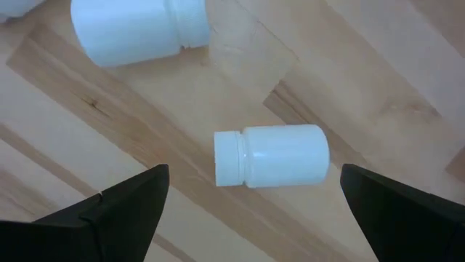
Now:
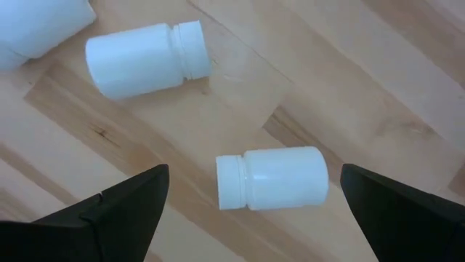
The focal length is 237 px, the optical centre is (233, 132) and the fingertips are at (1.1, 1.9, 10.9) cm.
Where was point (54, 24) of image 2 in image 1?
out of view
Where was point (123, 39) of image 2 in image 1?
[113, 0]
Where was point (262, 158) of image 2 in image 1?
[263, 135]
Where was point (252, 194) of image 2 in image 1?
[251, 172]
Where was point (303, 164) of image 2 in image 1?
[304, 143]
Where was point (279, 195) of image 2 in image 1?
[278, 174]
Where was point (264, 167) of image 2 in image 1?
[265, 145]
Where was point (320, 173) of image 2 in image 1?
[320, 153]
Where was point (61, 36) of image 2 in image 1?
out of view
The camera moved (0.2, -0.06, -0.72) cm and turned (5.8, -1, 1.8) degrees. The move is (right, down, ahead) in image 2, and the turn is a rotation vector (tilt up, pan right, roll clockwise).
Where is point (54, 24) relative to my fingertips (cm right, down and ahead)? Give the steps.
Same point in image 1: out of view, so can't triangulate
Estimated depth: about 14.3 cm
Right of the camera: about -11.0 cm
Down from the camera: about -6.6 cm
Offset = (right, down, depth) - fingertips = (-11.0, -6.6, 14.3) - (1.1, 1.9, 10.9) = (-12.1, -8.5, 3.4) cm
Between the fingers? no
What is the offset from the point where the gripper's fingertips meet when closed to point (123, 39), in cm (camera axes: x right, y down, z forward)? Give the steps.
Same point in image 1: (113, 0)
Lens distortion: small
Corrected for the turn = (113, 0) rotated by (-5.8, 1, -1.8) degrees = (120, 34)
Disparity in y = 34 - 39 = -5 px, too small to triangulate
Estimated depth: about 14.0 cm
Right of the camera = (x - centre x) * depth / focal length = (123 - 233) * 14.0 / 237 = -6.5 cm
Down from the camera = (y - centre y) * depth / focal length = (39 - 132) * 14.0 / 237 = -5.5 cm
Offset = (right, down, depth) - fingertips = (-6.5, -5.5, 14.0) - (1.1, 1.9, 10.9) = (-7.6, -7.4, 3.1) cm
Between the fingers? no
